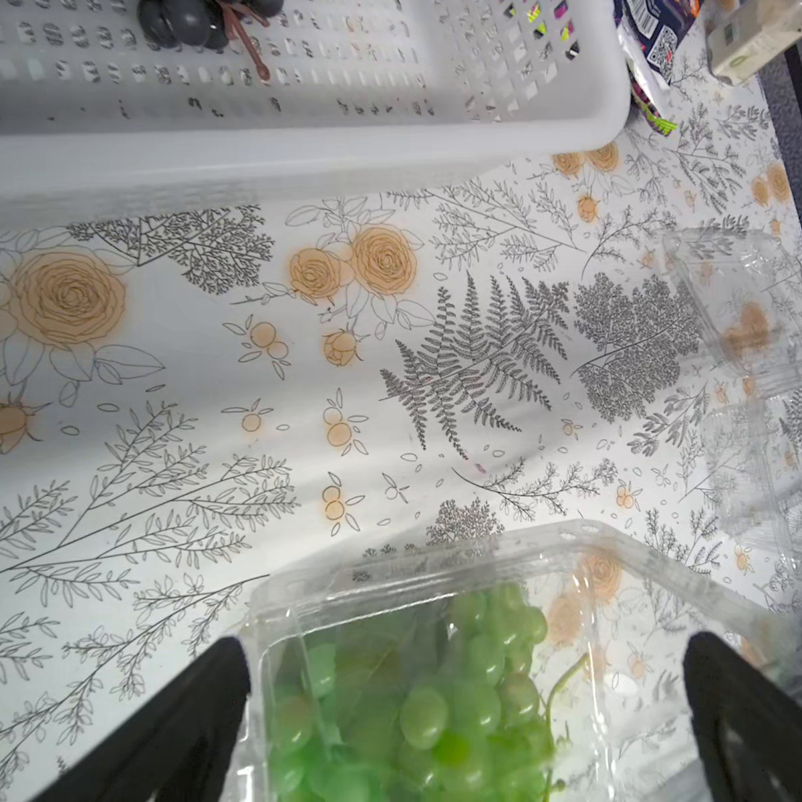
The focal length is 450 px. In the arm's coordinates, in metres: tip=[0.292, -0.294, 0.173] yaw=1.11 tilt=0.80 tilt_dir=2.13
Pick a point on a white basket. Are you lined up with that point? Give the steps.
White basket: at (36, 121)
Spot straight below the gripper: (317, 559)
Offset right in the picture ≈ -0.130 m
Offset up in the picture ≈ 0.179 m
Picture right, in the arm's axes = (cos(yaw), sin(yaw)) = (cos(1.11), sin(1.11)) = (0.445, 0.896)
Picture up, in the arm's axes = (-sin(yaw), cos(yaw)) = (-0.896, 0.445)
Move = offset right × picture right + offset up × picture up = -0.130 × (0.445, 0.896) + 0.179 × (-0.896, 0.445) = (-0.218, -0.037) m
Target = tip + move = (0.292, -0.294) + (-0.218, -0.037) = (0.074, -0.331) m
Length of the move = √((-0.218)² + (-0.037)²) = 0.221 m
Lined up (within 0.02 m)? 0.221 ≥ 0.02, so no
